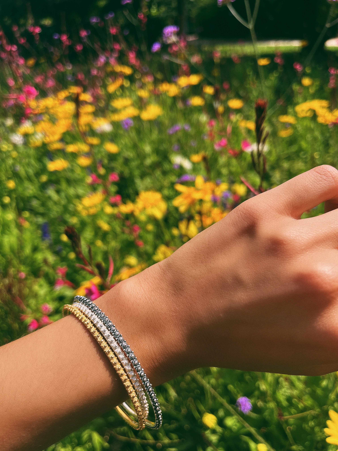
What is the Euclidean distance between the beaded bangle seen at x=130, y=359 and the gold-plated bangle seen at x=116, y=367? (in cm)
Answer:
0.7 cm
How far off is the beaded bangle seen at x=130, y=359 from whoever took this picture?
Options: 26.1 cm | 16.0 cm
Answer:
16.0 cm
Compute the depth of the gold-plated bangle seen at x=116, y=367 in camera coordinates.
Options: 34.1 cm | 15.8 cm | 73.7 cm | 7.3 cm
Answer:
15.8 cm
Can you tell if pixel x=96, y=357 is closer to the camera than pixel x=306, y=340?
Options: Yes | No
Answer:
No
